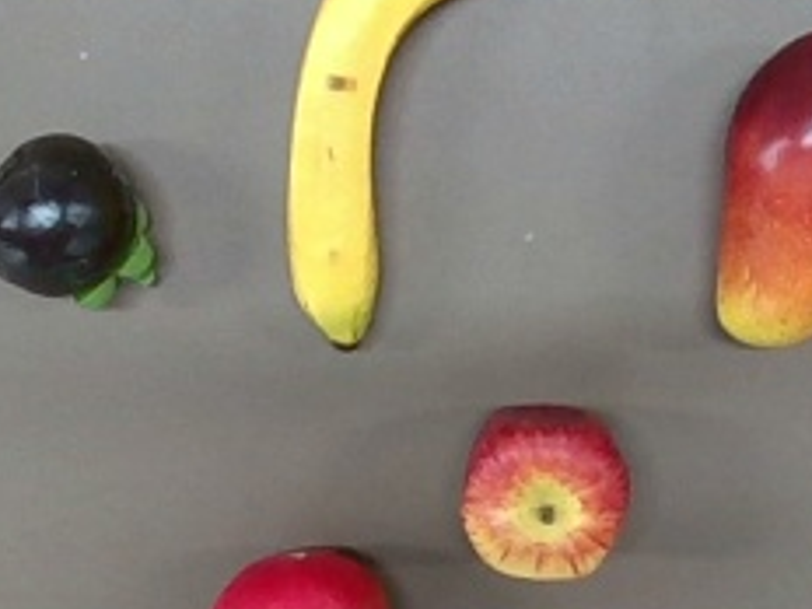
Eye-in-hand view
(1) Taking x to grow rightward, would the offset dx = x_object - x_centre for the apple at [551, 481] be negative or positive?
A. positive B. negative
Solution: A.
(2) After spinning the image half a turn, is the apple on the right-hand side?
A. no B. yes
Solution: A.
